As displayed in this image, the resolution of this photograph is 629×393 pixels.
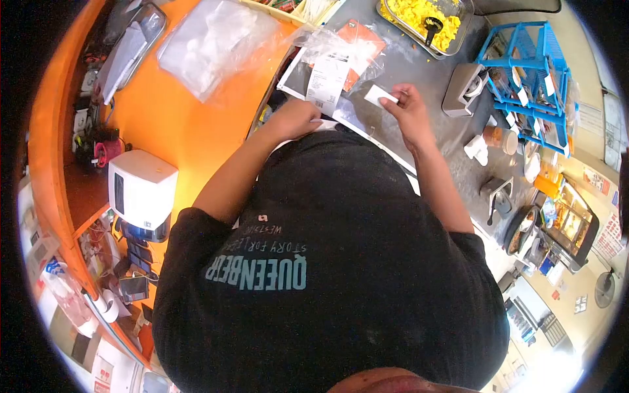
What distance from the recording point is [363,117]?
520 millimetres

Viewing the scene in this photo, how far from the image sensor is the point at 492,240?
250.1 cm

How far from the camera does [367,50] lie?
366 mm

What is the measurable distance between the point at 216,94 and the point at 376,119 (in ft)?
1.466

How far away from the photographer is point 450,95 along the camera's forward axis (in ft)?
1.661

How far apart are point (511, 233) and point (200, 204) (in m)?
1.455

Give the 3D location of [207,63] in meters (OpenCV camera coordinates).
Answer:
(-0.319, -0.349, 0.369)

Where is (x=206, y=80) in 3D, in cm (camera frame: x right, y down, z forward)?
(-32.7, -30.9, 39.8)

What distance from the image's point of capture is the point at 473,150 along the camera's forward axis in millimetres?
594

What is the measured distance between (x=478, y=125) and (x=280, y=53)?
0.707 m

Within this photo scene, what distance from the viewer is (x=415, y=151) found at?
0.358 meters

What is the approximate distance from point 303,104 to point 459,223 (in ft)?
1.289

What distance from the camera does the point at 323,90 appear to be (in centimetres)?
42.5

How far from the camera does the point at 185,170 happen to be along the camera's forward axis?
504mm

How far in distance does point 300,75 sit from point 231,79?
0.186 meters

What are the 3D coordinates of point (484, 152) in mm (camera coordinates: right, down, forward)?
(593, -170, 592)

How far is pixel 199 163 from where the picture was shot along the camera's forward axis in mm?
506
